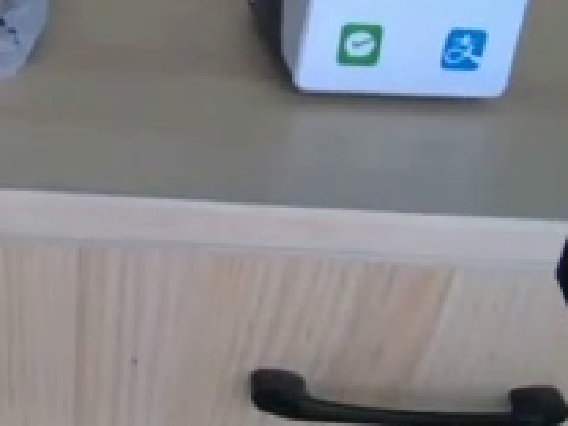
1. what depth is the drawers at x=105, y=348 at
0.338 meters
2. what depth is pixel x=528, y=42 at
0.454 meters
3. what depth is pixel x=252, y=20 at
0.419 meters
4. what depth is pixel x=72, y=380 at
0.347 meters
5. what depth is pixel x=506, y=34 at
0.383 meters
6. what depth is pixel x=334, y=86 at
0.372 meters
